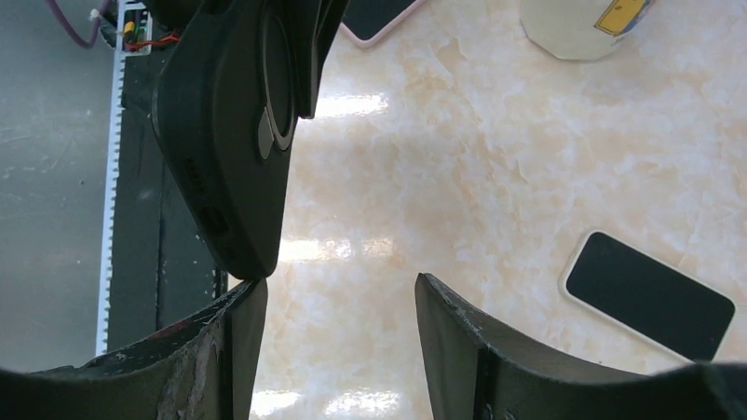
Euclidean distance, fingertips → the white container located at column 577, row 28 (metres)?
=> About 0.374 metres.
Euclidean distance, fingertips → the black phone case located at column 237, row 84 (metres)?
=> About 0.076 metres.
